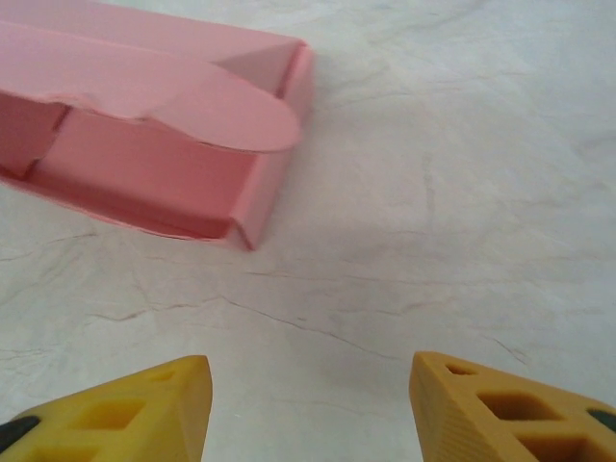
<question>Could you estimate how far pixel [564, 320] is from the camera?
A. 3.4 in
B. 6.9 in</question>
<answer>B</answer>
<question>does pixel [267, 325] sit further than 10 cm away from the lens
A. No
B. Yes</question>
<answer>B</answer>
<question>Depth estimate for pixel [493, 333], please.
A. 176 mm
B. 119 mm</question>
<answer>A</answer>
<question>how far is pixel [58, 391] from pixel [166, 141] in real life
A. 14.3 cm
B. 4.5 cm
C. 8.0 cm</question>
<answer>A</answer>
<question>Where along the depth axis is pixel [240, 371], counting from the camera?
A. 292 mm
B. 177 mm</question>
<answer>B</answer>
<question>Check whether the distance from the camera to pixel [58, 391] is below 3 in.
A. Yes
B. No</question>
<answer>B</answer>
